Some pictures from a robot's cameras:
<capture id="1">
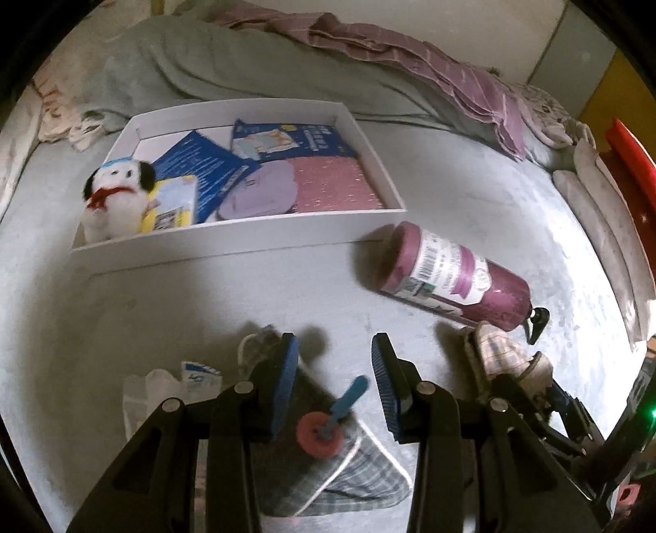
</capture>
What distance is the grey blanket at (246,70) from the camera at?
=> 233 mm.
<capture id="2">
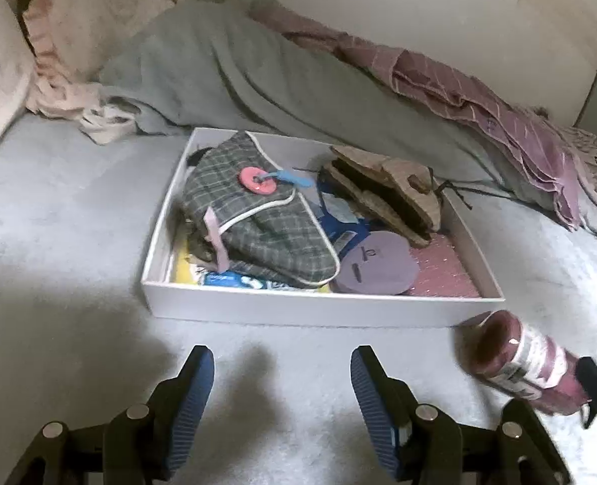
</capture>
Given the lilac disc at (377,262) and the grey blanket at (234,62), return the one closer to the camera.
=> The lilac disc.
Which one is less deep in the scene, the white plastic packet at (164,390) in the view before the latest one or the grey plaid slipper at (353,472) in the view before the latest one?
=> The grey plaid slipper.
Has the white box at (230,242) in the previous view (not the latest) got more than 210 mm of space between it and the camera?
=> No.
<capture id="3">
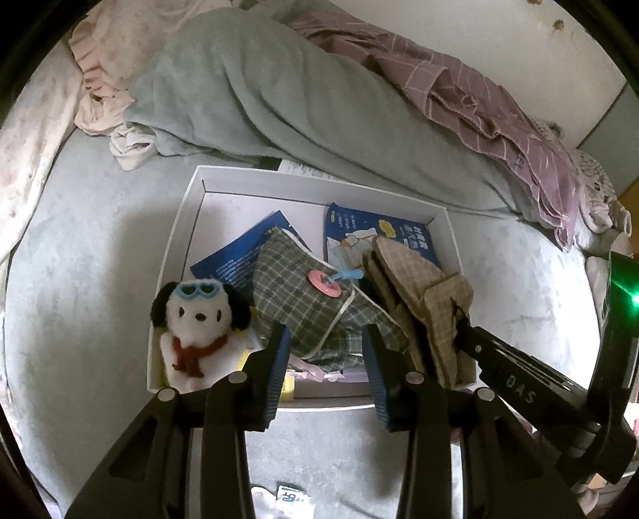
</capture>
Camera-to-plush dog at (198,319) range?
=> 130 mm.
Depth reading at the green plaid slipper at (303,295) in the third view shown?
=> 146 mm.
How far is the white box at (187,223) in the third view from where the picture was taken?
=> 190 mm.
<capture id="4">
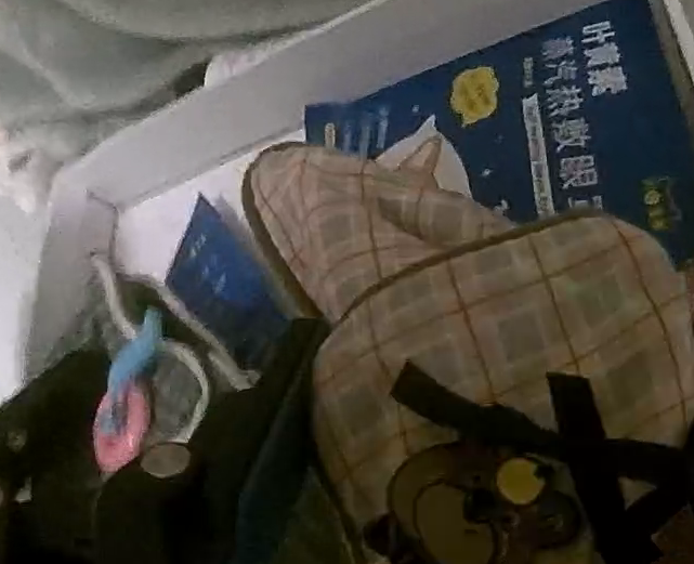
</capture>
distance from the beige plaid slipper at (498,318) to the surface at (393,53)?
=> 138 mm.
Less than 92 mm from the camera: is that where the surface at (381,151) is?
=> No.
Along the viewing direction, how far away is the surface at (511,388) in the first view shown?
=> 129 mm.
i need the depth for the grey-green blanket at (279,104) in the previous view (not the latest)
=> 209 mm.
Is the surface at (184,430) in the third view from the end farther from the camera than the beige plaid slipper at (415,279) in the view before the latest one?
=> No.
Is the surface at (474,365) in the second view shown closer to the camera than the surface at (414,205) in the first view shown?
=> Yes.
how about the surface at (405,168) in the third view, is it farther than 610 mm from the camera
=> No.
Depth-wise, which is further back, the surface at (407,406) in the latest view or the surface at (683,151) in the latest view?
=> The surface at (683,151) in the latest view.
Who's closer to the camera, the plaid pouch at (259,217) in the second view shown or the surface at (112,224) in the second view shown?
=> The plaid pouch at (259,217) in the second view shown.
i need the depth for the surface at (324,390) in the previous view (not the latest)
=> 179 mm.
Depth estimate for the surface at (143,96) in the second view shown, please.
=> 303 mm.
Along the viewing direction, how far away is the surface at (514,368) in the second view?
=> 171 mm.
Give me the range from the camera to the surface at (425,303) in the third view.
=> 156 mm.
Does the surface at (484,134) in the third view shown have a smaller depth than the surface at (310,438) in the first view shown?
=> No.
